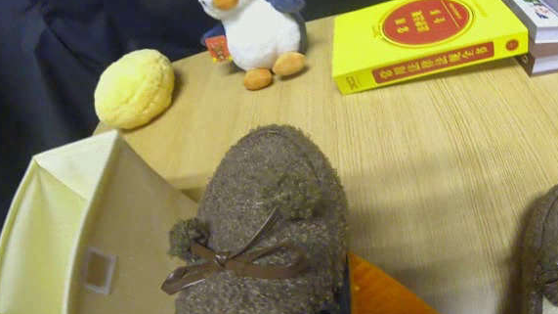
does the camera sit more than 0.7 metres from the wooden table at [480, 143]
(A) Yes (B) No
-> (B)
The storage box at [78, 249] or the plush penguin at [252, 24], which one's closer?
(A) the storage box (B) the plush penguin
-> (A)
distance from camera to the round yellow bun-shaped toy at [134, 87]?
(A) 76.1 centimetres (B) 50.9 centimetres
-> (B)
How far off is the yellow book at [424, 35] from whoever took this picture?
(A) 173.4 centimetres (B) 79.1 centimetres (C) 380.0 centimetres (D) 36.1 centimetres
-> (D)
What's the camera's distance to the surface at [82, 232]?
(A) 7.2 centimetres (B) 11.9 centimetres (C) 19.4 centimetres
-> (C)
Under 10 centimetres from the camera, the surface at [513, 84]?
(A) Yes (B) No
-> (B)
